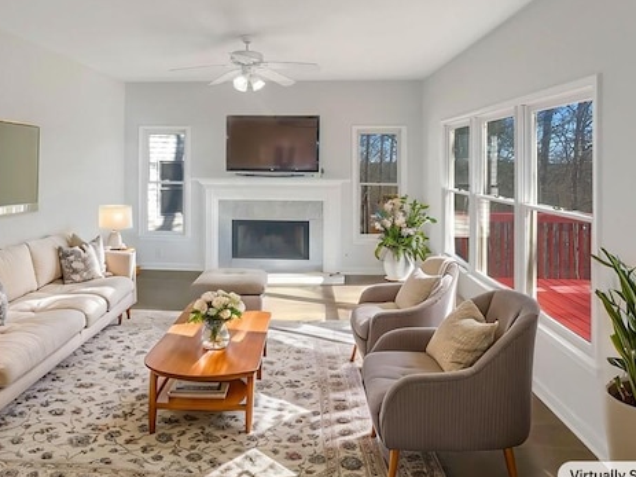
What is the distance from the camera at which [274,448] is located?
125 inches

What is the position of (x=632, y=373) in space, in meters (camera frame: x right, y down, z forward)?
(1.29, 0.56, 2.47)

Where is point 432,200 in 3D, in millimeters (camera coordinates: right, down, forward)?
(1539, -523, 7936)

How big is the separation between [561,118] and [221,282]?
3.30 m

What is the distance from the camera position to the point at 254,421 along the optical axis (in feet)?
11.5

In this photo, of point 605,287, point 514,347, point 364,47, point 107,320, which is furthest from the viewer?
point 364,47

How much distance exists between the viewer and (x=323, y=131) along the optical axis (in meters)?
8.33

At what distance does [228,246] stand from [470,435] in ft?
19.9

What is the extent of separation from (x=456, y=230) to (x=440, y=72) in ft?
6.51

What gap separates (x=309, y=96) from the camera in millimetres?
8269

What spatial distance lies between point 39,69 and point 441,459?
5205 mm

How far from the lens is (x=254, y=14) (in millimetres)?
4512

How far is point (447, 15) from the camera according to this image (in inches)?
185

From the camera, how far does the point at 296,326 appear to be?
5.69 metres

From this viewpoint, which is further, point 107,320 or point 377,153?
point 377,153

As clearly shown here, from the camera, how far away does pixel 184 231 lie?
8.44 meters

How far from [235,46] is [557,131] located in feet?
10.2

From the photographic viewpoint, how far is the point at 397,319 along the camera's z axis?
3.88m

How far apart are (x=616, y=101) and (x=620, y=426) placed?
5.57 ft

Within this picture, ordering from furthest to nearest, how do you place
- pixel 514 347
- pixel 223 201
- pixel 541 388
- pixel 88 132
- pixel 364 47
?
pixel 223 201
pixel 88 132
pixel 364 47
pixel 541 388
pixel 514 347

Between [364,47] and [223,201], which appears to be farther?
[223,201]

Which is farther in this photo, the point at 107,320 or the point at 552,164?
the point at 107,320

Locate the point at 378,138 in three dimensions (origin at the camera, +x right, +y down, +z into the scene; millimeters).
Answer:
(873, -1467, 8469)
